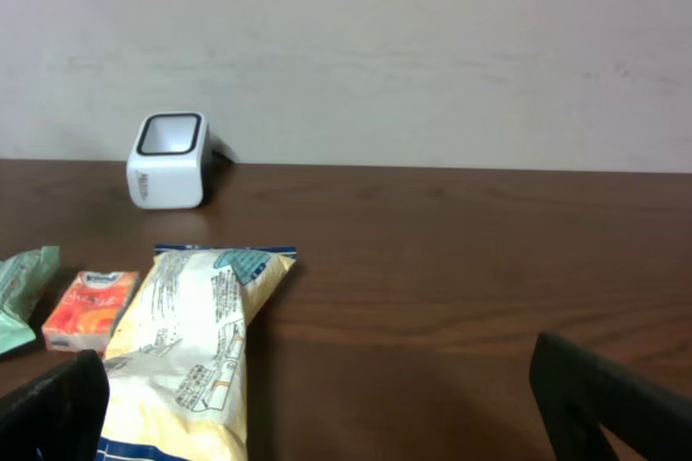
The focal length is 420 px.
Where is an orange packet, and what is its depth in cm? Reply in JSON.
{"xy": [77, 325], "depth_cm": 30.0}
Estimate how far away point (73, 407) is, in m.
0.077
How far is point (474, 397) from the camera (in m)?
0.272
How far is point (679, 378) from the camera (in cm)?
28.2
